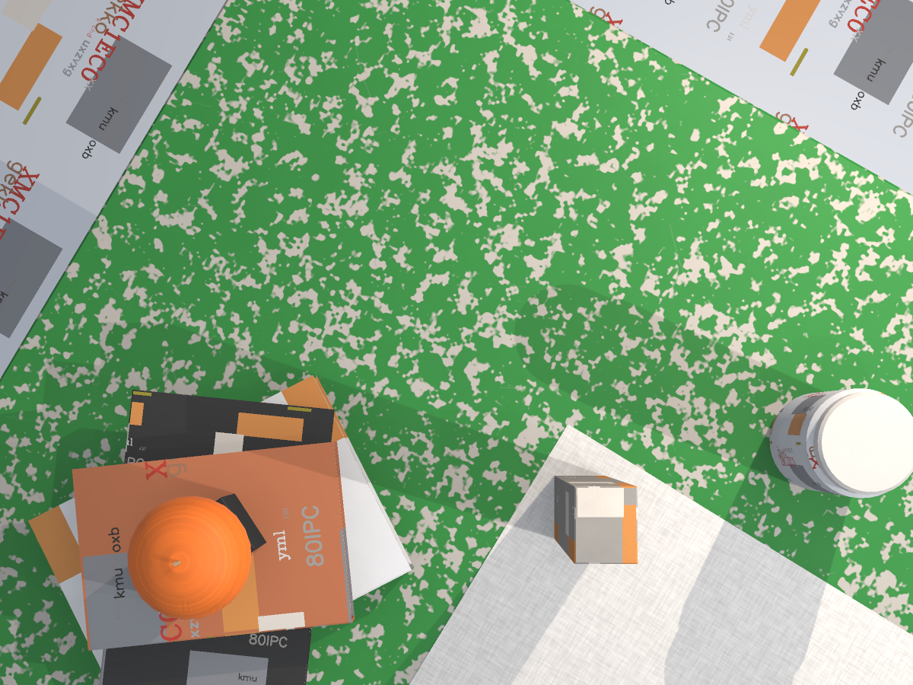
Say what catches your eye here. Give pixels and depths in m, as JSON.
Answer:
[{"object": "jar", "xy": [844, 442], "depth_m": 0.886}, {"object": "box", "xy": [596, 519], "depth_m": 0.828}]

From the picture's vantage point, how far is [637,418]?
1023mm

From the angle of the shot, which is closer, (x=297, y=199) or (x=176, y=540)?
(x=176, y=540)

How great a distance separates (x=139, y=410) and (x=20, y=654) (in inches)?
7.76

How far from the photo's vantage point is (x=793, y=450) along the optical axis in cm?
94.4

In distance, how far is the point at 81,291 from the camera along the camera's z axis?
103.1 cm

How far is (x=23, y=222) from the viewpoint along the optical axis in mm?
1707

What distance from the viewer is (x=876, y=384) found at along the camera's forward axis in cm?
102.3

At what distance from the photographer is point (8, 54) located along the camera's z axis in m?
1.719

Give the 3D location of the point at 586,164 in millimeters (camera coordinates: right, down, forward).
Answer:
(92, -127, 1034)

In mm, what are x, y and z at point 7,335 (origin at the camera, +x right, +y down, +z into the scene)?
(-526, -8, 1699)

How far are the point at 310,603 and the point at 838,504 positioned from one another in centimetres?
37.4

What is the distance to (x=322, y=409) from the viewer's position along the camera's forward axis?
0.984m

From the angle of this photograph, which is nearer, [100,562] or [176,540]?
[176,540]

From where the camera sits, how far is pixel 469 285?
1.030m

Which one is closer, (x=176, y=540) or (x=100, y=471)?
(x=176, y=540)

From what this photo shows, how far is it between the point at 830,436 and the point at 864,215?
0.706 feet

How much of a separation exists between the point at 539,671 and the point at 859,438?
28.4 cm
